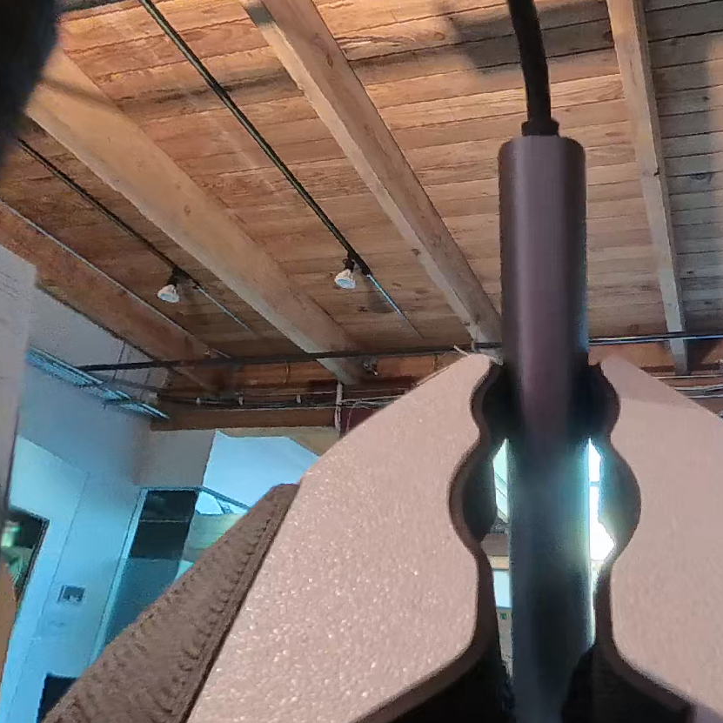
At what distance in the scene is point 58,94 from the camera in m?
3.571

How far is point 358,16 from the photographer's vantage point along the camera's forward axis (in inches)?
117.15

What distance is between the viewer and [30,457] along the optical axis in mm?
5414

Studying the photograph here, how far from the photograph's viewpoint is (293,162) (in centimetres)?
387.3

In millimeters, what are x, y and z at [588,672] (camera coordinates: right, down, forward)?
(38, 52, 106)

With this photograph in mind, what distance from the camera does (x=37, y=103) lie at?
3497 mm

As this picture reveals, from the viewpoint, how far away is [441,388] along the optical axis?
0.375 feet

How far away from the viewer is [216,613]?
8.1 cm

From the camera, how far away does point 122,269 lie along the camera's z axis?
525.8 centimetres

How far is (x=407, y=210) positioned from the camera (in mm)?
3647
